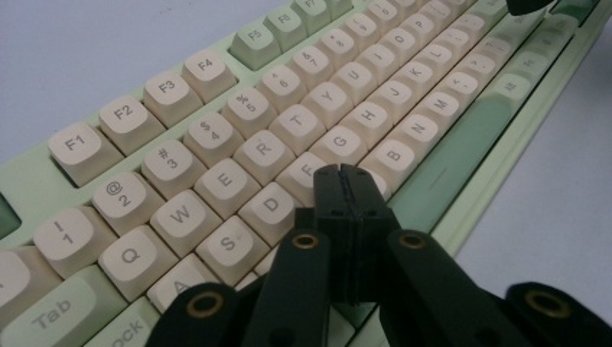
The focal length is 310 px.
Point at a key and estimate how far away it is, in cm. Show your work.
Pixel: (217, 136)
Edges: (196, 122), (229, 155)
Size in the image = sqrt((229 - 196)**2 + (155 - 122)**2) = 47 px
Physical size ~ 1.8 cm
Distance from the camera = focal length * physical size / size in the image = 310 * 1.8 / 47 = 11.9 cm
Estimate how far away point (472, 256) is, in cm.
13.2
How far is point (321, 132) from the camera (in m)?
0.131
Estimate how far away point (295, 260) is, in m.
0.061
